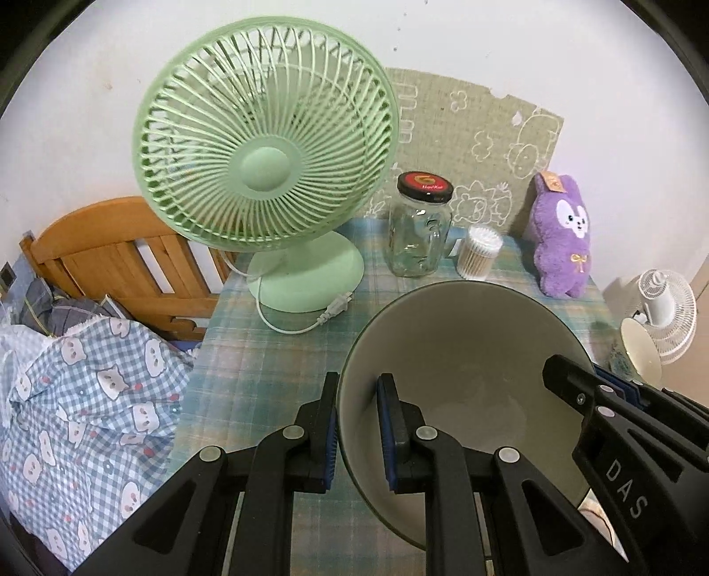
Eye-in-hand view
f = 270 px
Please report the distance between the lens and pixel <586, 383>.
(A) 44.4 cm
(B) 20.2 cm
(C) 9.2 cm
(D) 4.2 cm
(C)
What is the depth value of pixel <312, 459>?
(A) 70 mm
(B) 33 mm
(A)
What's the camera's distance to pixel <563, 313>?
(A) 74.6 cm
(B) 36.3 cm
(B)
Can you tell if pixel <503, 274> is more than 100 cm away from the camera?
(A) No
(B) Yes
(A)
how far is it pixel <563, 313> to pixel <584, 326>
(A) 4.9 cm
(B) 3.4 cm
(A)
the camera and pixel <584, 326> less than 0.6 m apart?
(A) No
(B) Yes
(B)
